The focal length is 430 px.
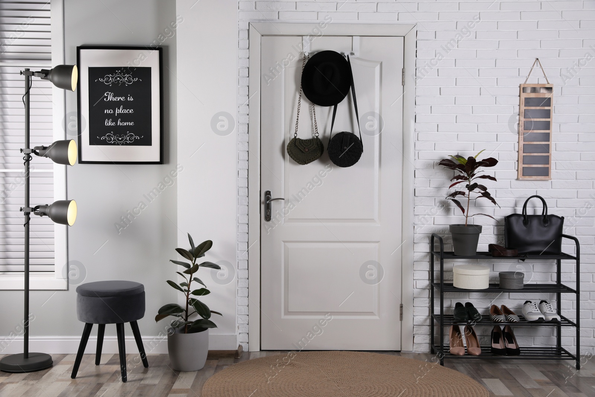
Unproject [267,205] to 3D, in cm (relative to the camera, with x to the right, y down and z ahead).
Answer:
(-20, 5, 288)

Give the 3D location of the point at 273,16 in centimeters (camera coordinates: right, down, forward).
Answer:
(-16, -119, 283)

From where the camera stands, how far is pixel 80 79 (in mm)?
2848

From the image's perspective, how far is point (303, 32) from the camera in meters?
2.84

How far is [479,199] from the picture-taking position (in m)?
2.88

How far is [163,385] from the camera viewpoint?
2.38 metres

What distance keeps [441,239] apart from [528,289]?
2.02 ft

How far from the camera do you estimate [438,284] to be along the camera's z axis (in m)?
2.80

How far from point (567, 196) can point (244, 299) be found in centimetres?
226

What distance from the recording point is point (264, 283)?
2.89 m

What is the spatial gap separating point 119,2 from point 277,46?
1078mm

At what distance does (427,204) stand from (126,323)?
7.15 ft

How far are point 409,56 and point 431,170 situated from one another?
0.76m

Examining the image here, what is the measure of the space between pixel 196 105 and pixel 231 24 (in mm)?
557

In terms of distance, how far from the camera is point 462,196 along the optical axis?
2.88 metres

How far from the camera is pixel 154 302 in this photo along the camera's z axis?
2.92 m

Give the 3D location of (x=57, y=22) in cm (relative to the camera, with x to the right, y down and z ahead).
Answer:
(-157, -115, 283)

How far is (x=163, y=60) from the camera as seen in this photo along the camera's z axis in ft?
9.40
